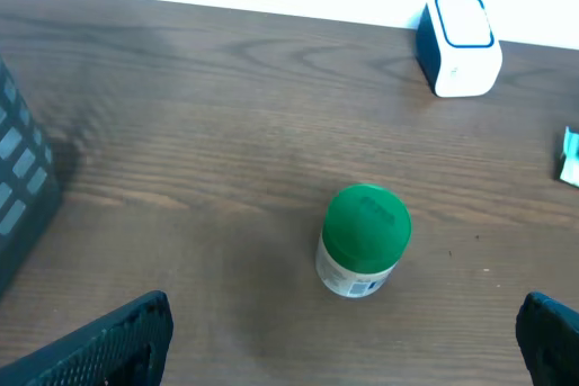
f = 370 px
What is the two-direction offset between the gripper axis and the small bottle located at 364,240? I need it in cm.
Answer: Right by 1.6 centimetres, then down by 8.0 centimetres
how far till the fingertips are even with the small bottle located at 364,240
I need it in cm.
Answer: About 14.8 centimetres
